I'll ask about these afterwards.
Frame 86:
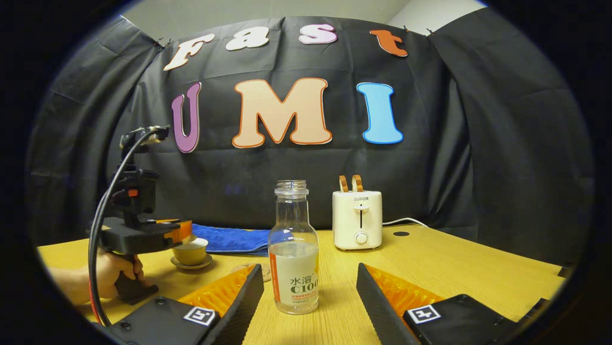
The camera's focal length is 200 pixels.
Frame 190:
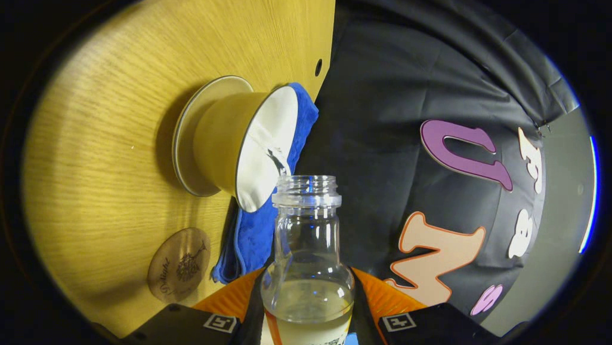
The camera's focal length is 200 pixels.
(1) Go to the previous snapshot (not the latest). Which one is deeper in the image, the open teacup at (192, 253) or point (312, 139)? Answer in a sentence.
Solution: That would be point (312, 139).
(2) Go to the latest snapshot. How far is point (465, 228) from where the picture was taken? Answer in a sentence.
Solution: The camera is 38.8 cm from point (465, 228).
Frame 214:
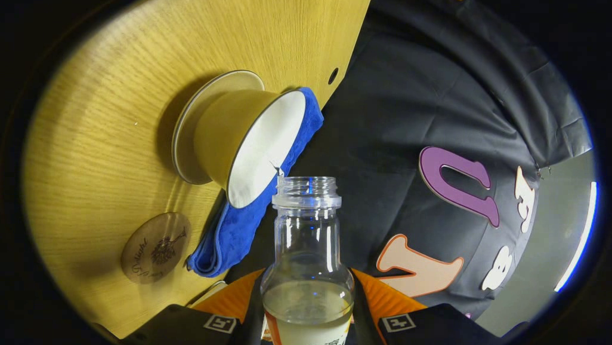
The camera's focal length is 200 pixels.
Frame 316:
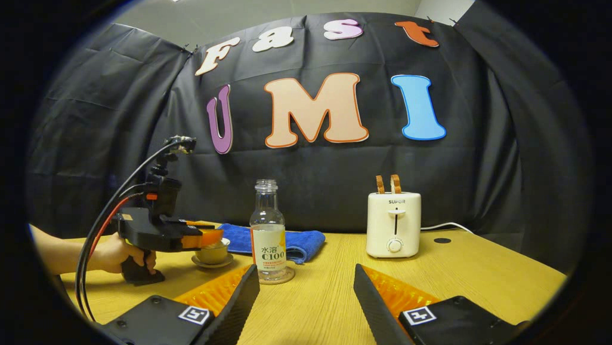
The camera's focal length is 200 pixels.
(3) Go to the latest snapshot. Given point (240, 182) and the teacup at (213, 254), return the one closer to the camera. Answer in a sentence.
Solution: The teacup at (213, 254) sits closer.
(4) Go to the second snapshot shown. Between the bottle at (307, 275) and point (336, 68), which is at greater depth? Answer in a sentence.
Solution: I think point (336, 68).
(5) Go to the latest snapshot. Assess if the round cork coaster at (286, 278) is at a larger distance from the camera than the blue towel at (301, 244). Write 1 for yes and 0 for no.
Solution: 0
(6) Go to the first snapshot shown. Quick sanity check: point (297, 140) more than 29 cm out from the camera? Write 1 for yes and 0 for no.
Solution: 1
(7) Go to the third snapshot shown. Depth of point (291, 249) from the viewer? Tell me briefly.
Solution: 9.1 cm from the camera.
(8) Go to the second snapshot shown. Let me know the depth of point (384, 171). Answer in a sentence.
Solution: It's about 48.2 cm away.
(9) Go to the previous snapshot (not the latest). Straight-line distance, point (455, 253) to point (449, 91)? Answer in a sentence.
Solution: It comes to 59.8 cm.
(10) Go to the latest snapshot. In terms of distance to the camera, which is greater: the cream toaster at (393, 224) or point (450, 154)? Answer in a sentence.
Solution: Point (450, 154), it's more distant.
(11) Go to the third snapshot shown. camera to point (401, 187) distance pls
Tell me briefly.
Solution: 48.1 cm or so.
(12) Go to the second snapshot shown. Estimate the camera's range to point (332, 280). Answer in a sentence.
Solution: I'd say 9.4 cm.
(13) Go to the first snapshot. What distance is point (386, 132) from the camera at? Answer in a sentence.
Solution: The camera is 67.8 cm from point (386, 132).
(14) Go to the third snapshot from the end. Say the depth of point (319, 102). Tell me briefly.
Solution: Maybe 54.4 cm.
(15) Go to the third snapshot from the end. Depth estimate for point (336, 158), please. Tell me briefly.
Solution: 51.3 cm.
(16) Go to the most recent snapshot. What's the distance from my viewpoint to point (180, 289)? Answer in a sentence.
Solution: That's 21.7 cm.
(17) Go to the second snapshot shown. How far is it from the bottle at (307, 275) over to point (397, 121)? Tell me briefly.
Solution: Close to 52.0 cm.
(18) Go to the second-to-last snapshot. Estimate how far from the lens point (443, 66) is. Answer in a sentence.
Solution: It's 41.8 cm away.
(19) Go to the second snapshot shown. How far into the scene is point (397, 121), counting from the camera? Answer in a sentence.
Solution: Point (397, 121) sits about 48.0 cm away.
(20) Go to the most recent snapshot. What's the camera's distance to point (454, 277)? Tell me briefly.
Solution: 22.2 cm or so.
